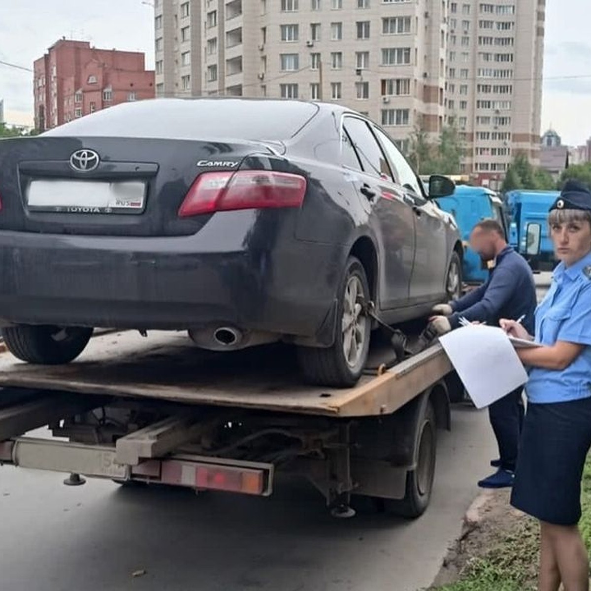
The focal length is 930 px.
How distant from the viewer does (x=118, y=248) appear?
3.94m

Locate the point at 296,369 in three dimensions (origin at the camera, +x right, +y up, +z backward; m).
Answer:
(0.00, -0.39, -4.95)

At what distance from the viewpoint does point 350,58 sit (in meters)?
73.5

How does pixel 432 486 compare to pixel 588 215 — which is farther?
pixel 432 486

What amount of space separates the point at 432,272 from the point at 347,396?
2.83 metres

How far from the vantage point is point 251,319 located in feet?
12.9

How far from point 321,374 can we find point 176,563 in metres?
1.37

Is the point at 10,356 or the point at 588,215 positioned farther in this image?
the point at 10,356

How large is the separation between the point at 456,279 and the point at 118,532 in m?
3.86

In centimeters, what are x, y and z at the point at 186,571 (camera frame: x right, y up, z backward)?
(-56, -141, -479)

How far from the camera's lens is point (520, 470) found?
3.69 m

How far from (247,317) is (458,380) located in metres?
3.62

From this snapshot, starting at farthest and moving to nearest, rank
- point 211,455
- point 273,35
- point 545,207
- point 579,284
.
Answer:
1. point 273,35
2. point 545,207
3. point 211,455
4. point 579,284

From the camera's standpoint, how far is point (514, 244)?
21.9 metres

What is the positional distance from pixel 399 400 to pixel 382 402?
11.6 inches

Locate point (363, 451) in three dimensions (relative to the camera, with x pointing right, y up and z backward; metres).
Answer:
(0.36, -0.84, -5.00)

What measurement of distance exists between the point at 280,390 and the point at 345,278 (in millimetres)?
637

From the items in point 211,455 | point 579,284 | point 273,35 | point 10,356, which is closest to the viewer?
point 579,284

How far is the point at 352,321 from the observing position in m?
4.66

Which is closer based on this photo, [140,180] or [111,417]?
[140,180]

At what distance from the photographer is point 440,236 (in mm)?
7094

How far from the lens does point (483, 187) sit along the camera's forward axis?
697 inches

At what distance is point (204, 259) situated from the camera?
387cm
